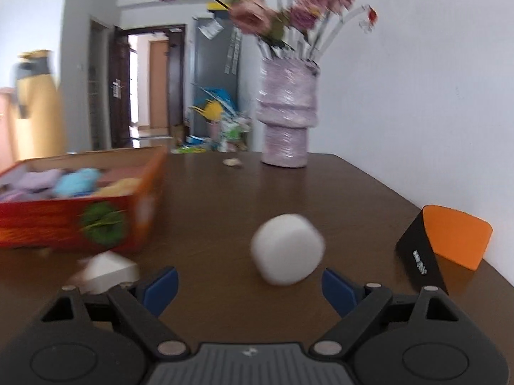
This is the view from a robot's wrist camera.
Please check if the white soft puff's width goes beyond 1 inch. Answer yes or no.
Yes.
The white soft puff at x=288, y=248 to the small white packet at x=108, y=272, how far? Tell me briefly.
About 6 inches, straight-line.
